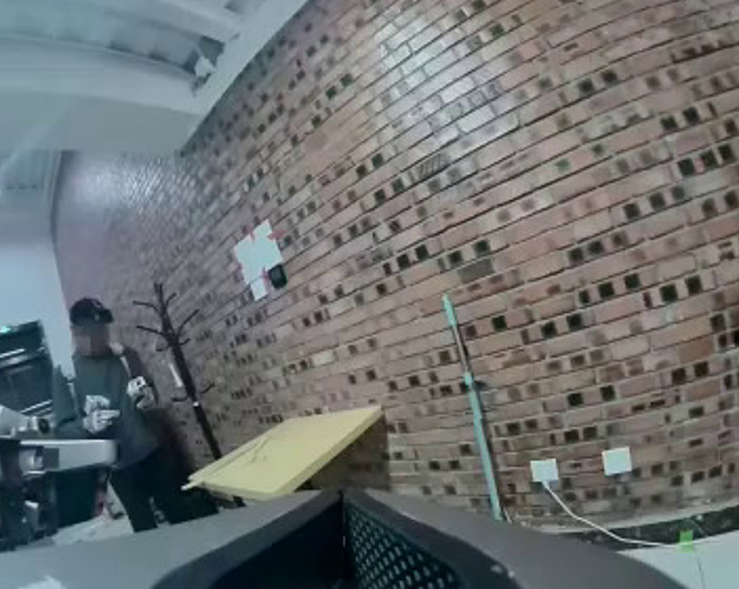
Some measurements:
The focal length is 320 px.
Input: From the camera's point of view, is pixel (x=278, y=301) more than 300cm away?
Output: no
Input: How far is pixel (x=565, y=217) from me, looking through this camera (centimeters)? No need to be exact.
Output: 84cm
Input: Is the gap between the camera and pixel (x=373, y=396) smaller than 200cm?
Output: yes
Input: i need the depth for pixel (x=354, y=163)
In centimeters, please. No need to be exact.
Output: 116cm
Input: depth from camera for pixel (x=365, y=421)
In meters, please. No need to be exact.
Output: 1.14m
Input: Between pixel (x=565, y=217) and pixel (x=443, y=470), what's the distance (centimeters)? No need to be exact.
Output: 99cm
